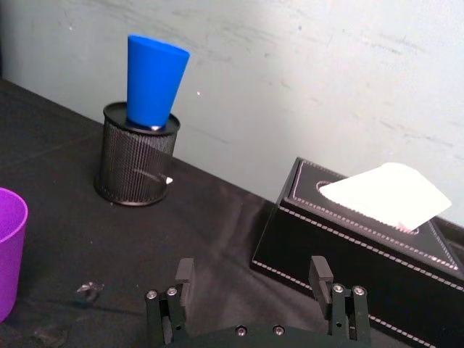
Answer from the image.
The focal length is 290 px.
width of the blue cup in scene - 5.0 cm
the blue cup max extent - 9.5 cm
